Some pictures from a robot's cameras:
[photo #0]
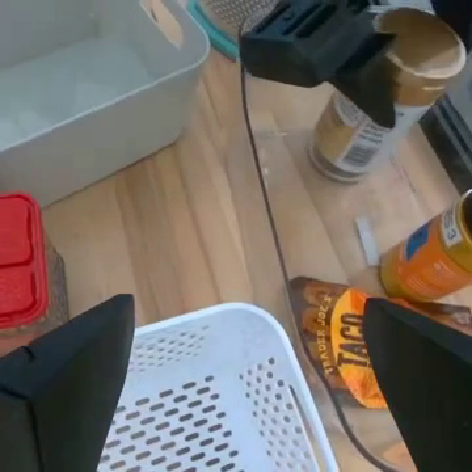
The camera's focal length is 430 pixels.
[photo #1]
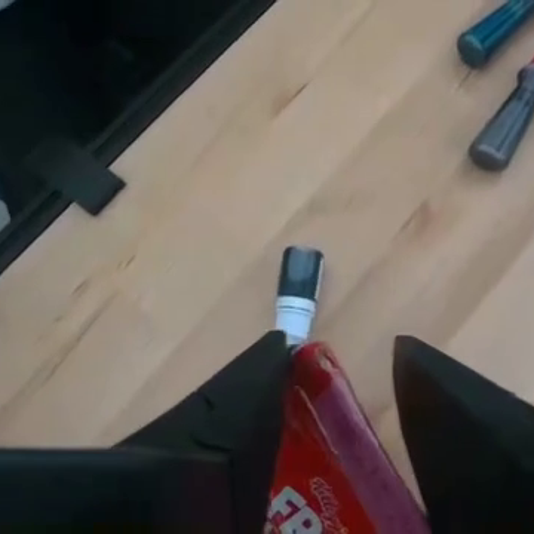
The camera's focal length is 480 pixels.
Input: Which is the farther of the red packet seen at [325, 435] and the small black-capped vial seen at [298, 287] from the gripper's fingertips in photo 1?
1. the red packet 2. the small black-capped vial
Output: 2
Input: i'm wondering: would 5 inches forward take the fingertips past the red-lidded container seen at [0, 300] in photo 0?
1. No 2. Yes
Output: 2
